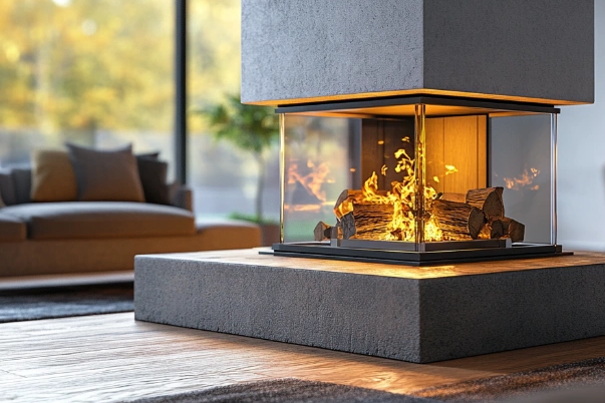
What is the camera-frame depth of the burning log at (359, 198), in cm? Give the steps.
Edge pixels: (333, 208), (387, 191)
Physical size parallel to the image plane ≈ 22.8 cm
Apparent size = sqrt((387 - 333)^2 + (208 - 191)^2) = 57 px
Focal length ≈ 990 px
Distance from the camera = focal length * physical size / apparent size = 990 * 22.8 / 57 = 396.0 cm
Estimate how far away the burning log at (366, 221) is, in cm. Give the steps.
Edge pixels: (340, 221), (391, 221)
Physical size parallel to the image plane ≈ 20.3 cm
Apparent size = 391 - 340 = 51 px
Distance from the camera = focal length * physical size / apparent size = 990 * 20.3 / 51 = 394.1 cm
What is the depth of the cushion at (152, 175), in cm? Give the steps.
Edge pixels: (151, 152), (158, 204)
Physical size parallel to the image plane ≈ 37.4 cm
Apparent size = sqrt((158 - 151)^2 + (204 - 152)^2) = 52 px
Distance from the camera = focal length * physical size / apparent size = 990 * 37.4 / 52 = 712.0 cm
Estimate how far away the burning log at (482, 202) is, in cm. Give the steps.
Edge pixels: (465, 201), (503, 201)
Physical size parallel to the image plane ≈ 14.9 cm
Apparent size = 503 - 465 = 38 px
Distance from the camera = focal length * physical size / apparent size = 990 * 14.9 / 38 = 388.2 cm
